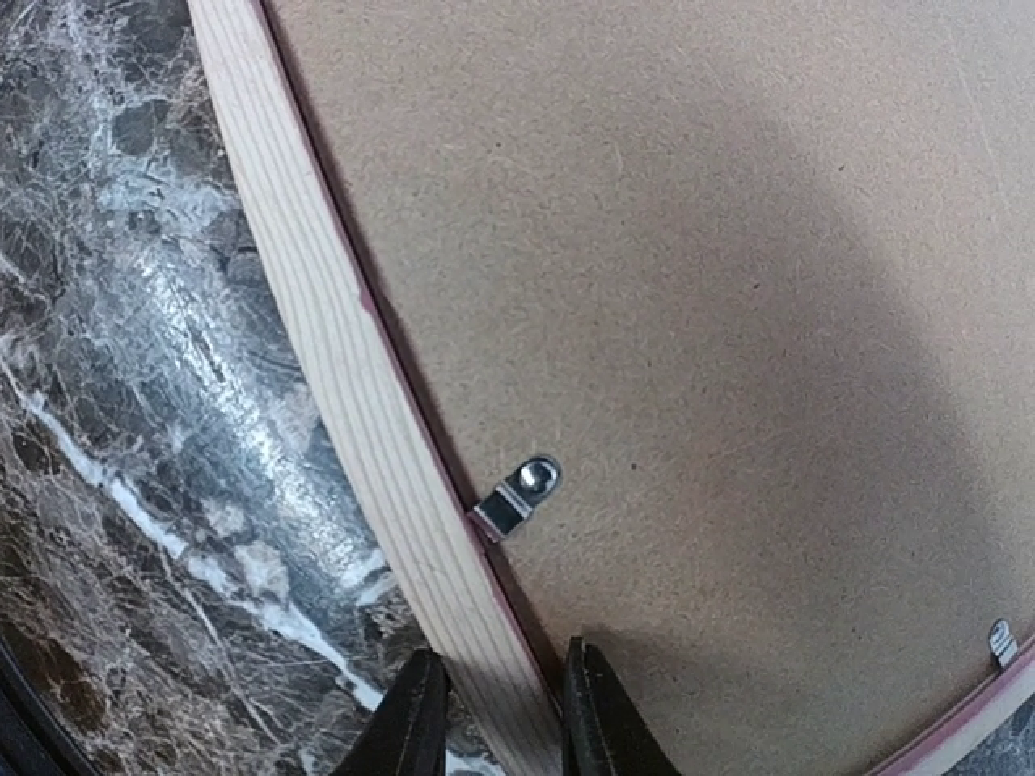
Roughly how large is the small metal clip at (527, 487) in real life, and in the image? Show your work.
Actual span ≈ 1.8 cm
Edges: (484, 528), (555, 462)
Span in the image = √((555 − 484)² + (528 − 462)²) = 97 px
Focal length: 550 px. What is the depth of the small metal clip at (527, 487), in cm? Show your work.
Distance from the camera = focal length × actual span / span in the image = 550 × 1.8 / 97 = 10.2 cm
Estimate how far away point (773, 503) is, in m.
0.10
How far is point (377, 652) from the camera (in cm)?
10.7
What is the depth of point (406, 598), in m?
0.11
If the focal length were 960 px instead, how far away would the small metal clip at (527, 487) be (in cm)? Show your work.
Distance from the camera = focal length × actual span / span in the image = 960 × 1.8 / 97 = 17.8 cm
